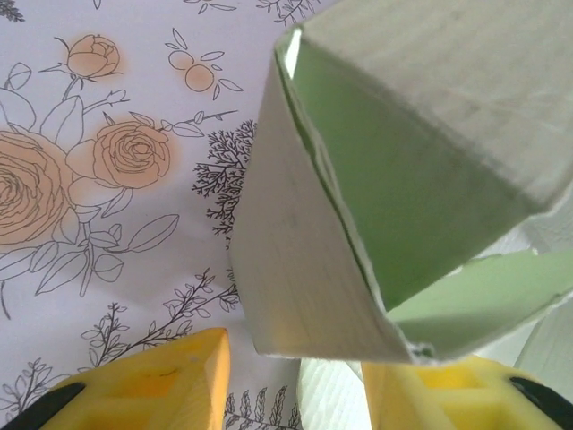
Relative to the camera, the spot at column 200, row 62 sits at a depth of 146 mm.
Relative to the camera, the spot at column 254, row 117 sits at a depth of 150 mm.
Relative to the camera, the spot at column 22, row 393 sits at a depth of 104 mm.
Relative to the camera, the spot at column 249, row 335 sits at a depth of 131 mm.
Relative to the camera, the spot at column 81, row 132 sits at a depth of 124 mm.
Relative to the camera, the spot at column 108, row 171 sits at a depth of 125 mm.
